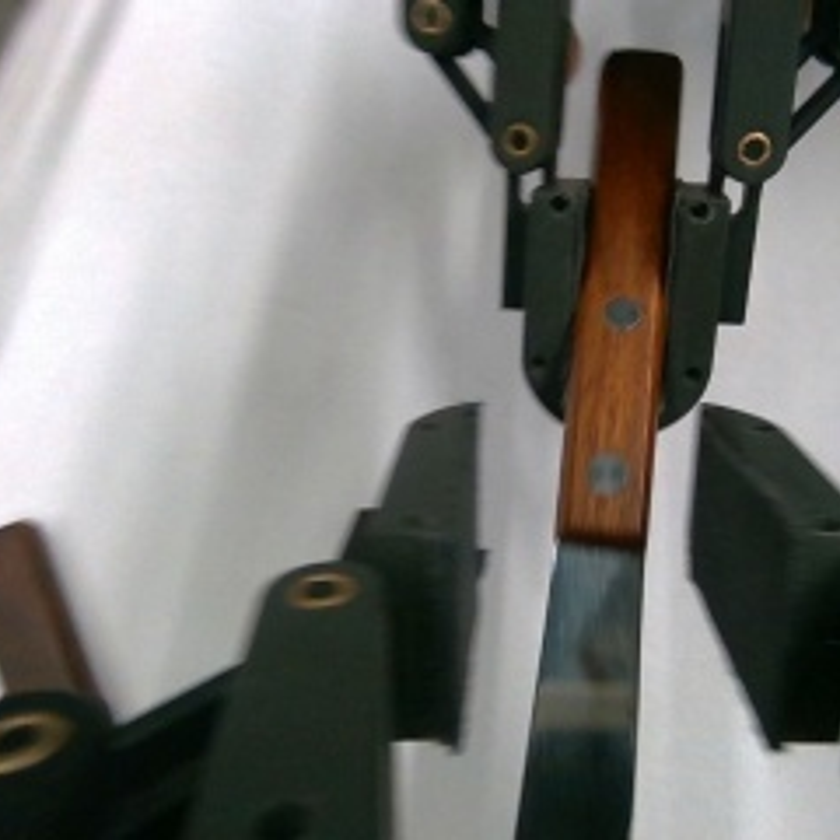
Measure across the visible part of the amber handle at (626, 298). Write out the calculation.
Physical size ~ 1.2 cm
Endpoints: (584, 294), (664, 303)
Size in the image = sqrt((664 - 584)**2 + (303 - 294)**2) = 81 px
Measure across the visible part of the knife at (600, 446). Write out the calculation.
Physical size ~ 1.1 cm
Endpoints: (563, 442), (654, 453)
Size in the image = sqrt((654 - 563)**2 + (453 - 442)**2) = 92 px
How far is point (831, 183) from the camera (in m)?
0.218
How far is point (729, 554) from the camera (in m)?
0.087
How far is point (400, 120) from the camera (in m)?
0.227
